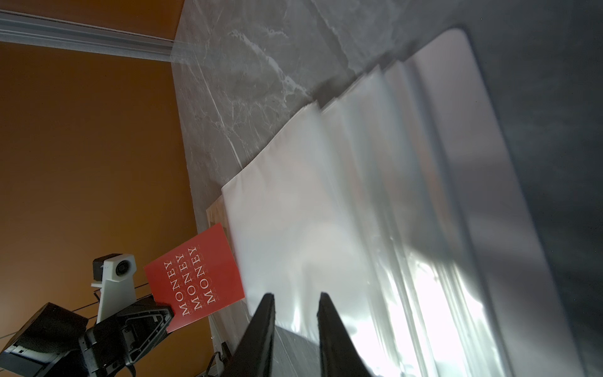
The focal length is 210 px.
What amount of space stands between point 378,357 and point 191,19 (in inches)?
18.66

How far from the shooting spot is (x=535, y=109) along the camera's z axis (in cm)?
6.5

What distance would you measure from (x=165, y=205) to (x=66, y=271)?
0.257 m

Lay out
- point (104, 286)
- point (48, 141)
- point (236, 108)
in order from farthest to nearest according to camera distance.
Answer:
point (48, 141) → point (104, 286) → point (236, 108)

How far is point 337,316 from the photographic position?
0.079 meters

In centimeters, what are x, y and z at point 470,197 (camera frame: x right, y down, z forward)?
(6.7, 0.5, 8.1)

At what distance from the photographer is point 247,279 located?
242 millimetres

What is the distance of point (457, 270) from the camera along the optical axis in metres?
0.088

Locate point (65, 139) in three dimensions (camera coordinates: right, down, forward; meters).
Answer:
(-0.554, -0.101, 0.507)

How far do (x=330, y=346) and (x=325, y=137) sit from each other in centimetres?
9.3

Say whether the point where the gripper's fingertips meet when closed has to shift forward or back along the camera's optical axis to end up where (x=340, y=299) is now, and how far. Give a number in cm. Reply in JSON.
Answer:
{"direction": "forward", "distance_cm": 3.9}

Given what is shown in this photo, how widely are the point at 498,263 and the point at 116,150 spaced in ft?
2.425

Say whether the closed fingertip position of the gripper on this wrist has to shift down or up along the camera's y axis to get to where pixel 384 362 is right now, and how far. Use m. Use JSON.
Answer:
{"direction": "down", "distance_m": 0.042}

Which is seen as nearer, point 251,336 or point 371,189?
point 251,336

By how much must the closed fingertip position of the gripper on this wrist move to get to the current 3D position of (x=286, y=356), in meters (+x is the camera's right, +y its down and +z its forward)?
(-0.011, 0.136, 0.150)

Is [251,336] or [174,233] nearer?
[251,336]

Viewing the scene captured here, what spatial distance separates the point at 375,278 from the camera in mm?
114

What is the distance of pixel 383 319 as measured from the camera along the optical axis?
0.370ft

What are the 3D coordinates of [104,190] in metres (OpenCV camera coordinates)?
(-0.501, 0.017, 0.554)

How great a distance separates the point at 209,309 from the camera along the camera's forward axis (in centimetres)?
27.4

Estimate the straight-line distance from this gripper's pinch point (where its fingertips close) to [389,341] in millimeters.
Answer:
59

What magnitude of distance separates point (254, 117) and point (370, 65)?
138mm

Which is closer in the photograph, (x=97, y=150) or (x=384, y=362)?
(x=384, y=362)

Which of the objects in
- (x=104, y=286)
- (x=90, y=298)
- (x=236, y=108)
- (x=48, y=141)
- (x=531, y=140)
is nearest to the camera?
(x=531, y=140)

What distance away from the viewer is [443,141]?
8.5cm

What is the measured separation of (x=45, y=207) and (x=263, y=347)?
726mm

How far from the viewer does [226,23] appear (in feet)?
0.783
